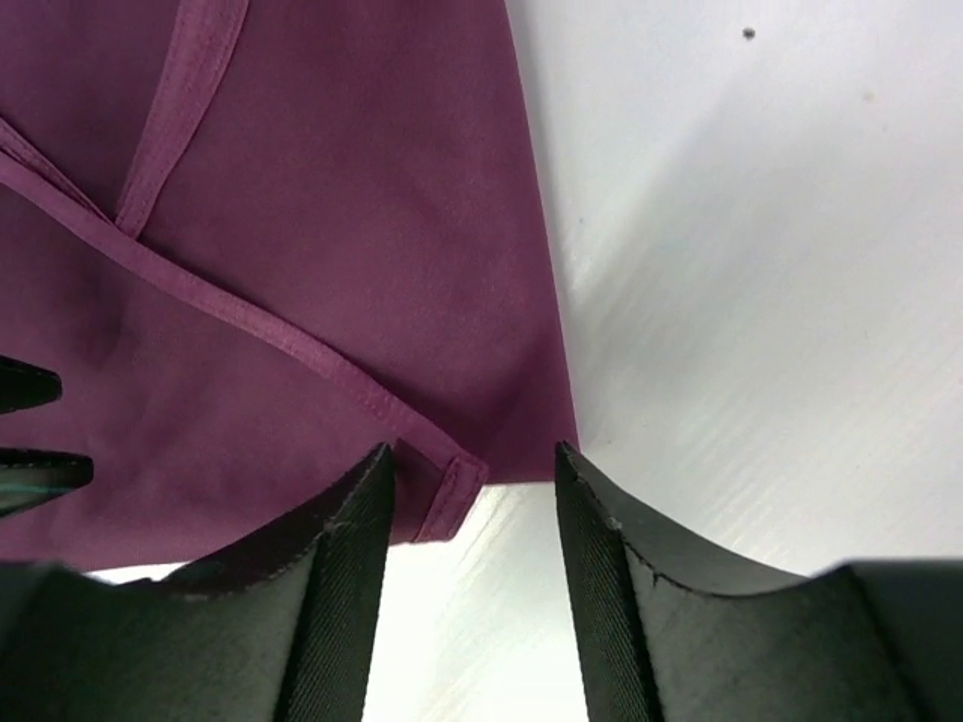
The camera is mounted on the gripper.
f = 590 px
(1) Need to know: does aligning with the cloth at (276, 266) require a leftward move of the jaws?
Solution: Yes.
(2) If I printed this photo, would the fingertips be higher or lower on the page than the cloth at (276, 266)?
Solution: Lower.
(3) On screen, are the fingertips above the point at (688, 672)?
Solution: Yes.
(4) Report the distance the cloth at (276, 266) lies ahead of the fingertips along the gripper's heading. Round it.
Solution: Around 5 cm.
